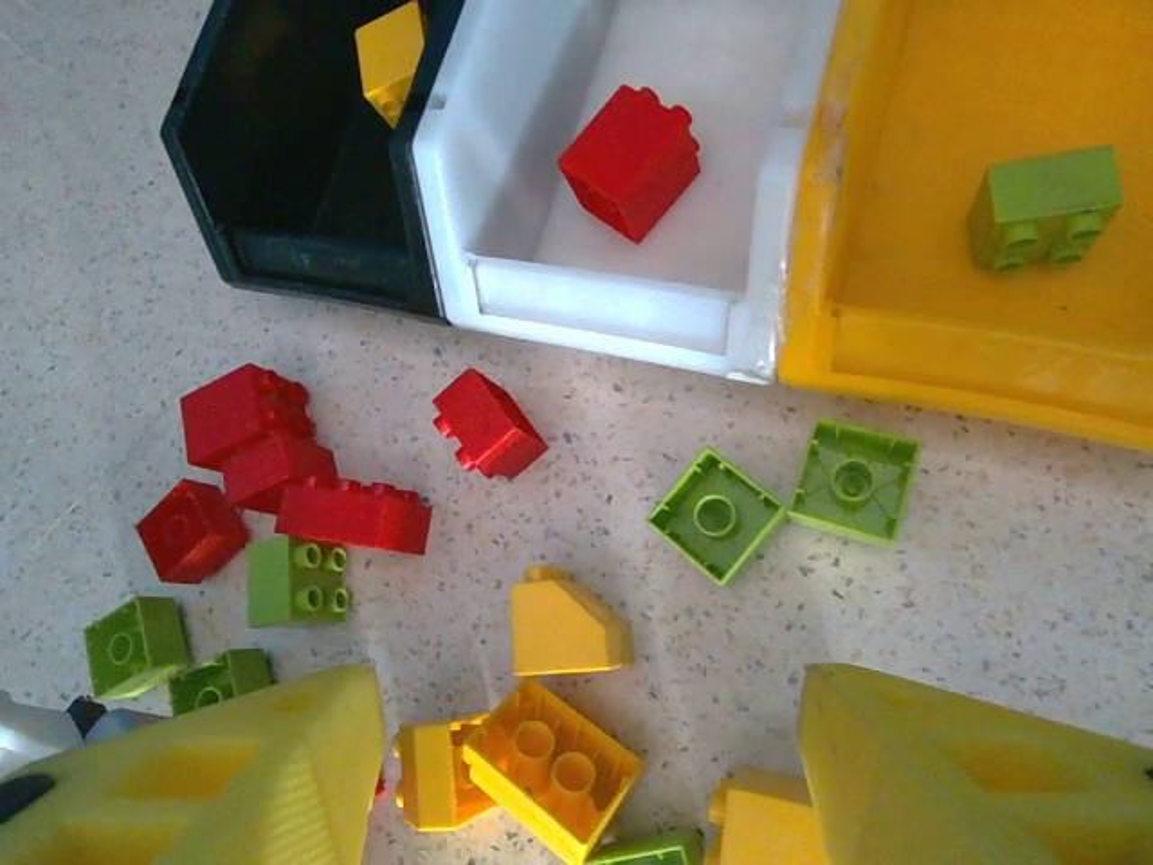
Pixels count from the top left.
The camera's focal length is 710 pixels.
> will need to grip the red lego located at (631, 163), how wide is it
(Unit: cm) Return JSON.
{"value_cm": 5.0}
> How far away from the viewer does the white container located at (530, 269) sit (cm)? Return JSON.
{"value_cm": 23.7}
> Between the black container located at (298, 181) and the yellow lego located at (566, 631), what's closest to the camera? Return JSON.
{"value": "yellow lego"}
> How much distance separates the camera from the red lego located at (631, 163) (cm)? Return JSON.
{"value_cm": 24.7}
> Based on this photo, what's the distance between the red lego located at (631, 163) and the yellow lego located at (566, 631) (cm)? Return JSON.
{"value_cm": 16.1}
